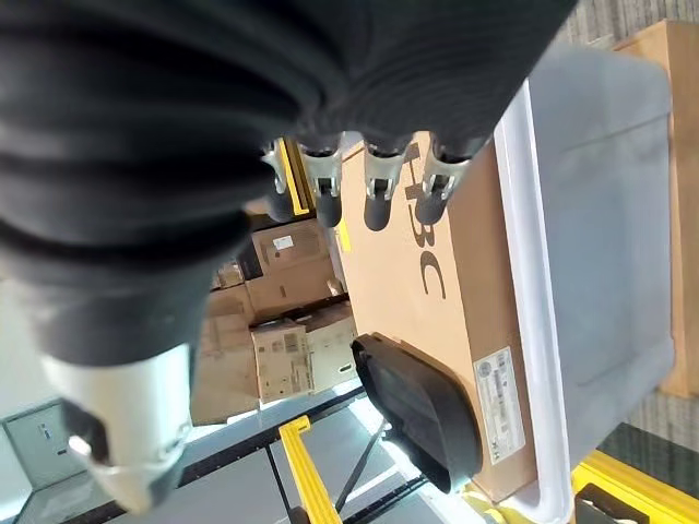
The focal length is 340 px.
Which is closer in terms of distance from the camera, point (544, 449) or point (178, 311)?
point (178, 311)

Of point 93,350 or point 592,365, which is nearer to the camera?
point 93,350

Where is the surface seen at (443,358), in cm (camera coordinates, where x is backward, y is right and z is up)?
(-37.8, 12.2, -8.5)

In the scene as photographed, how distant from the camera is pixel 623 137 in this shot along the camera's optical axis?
0.37m

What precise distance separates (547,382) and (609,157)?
24.3cm

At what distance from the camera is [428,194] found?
146 millimetres

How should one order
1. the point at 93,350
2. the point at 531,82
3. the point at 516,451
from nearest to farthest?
the point at 93,350 < the point at 531,82 < the point at 516,451

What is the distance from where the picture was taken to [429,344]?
40.0 cm

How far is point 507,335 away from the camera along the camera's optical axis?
0.34 m

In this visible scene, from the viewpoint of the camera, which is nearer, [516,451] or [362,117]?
[362,117]

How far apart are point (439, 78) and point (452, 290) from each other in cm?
28.1

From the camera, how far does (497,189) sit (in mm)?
322

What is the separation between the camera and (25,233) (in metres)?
0.06

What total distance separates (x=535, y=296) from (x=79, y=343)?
0.34m

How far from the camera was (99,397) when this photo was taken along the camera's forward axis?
6.3 cm

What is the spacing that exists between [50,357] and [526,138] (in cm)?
34.8

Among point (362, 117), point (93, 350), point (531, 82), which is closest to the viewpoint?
point (93, 350)

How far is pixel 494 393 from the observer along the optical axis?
344 mm

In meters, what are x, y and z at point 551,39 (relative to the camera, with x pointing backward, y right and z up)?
(-0.072, 0.046, 0.050)

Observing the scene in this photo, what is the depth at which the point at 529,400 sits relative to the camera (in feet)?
1.15

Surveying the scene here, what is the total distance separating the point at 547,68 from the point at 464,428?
0.34 meters

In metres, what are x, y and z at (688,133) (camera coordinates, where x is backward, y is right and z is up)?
(-0.424, 0.444, 0.183)

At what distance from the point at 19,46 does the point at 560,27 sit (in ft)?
0.30
